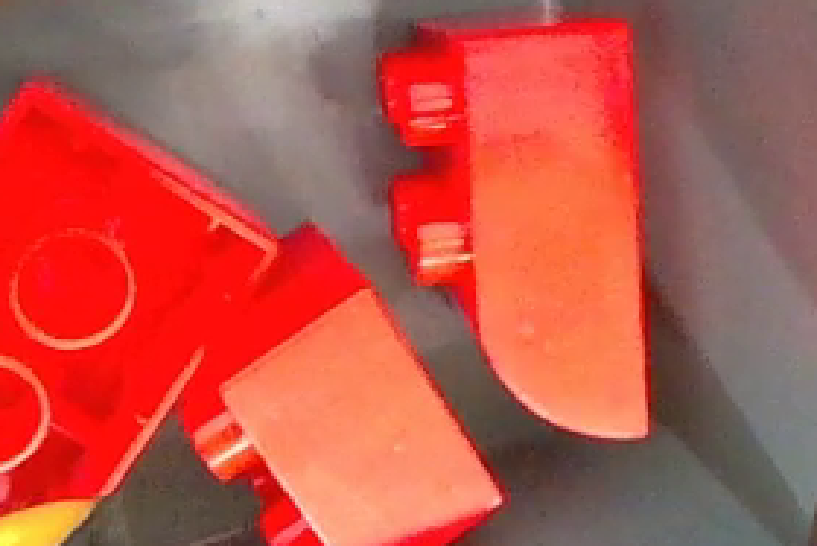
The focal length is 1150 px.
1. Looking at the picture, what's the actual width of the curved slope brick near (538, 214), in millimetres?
Around 28 millimetres, I'd say.
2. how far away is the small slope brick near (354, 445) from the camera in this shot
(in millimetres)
Around 123 millimetres.
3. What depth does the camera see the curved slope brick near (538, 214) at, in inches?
Its depth is about 5.1 inches.
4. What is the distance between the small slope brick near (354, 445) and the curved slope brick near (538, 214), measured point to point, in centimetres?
3.2 centimetres or so.
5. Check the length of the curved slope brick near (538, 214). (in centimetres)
4.4 centimetres.
